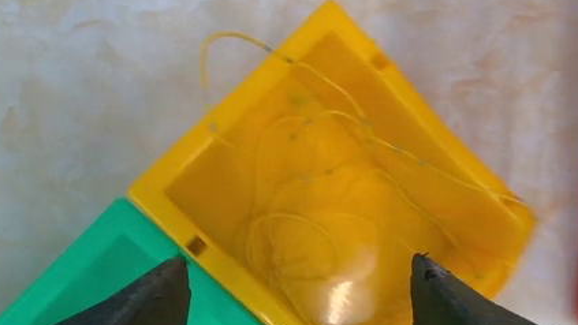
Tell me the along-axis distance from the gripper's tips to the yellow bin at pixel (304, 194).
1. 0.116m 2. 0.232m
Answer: 1
